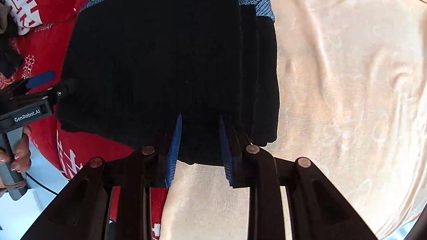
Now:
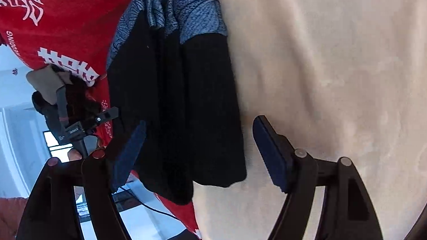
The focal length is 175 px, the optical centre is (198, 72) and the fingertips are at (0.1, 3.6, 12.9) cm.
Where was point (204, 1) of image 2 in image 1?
out of view
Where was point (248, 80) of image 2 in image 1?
[279, 64]
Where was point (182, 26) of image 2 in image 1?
[256, 4]
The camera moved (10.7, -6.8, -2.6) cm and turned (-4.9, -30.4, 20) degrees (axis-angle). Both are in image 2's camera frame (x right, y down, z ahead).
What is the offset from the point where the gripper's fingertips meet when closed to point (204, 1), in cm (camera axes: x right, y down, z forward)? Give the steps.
In image 1: out of view, so can't triangulate
Estimated depth ≈ 13.6 cm
Right of the camera ≈ 0.4 cm
Down from the camera ≈ -5.9 cm
Offset = (right, down, depth) − fingertips = (0.4, -5.9, 13.6) − (0.1, 3.6, 12.9) = (0.3, -9.5, 0.7) cm
Would the fingertips close on that exact spot? no
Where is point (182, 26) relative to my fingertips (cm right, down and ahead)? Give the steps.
In image 1: (256, 4)
Lens distortion: large, but it mostly cancels out here
Corrected for the turn = (256, 4) rotated by (4.9, 30.4, -20) degrees = (352, -88)
Shift in x = 352 − 182 = 170 px
Pixels from centre = 352 − 198 = 154 px
Depth = (focal length × move right − pixels from centre × move ahead) / shift = (175 × 10.7 − 154 × (-2.6)) / 170 = (1872.5 − (-400.4)) / 170 = 2272.9 / 170 = 13.4 cm
Right of the camera = (x − centre x) × depth / focal length = (182 − 198) × 13.4 / 175 = -1.2 cm
Down from the camera = (y − centre y) × depth / focal length = (26 − 72) × 13.4 / 175 = -3.5 cm
Offset = (right, down, depth) − fingertips = (-1.2, -3.5, 13.4) − (0.1, 3.6, 12.9) = (-1.3, -7.1, 0.5) cm
Would the fingertips close on that exact spot? no
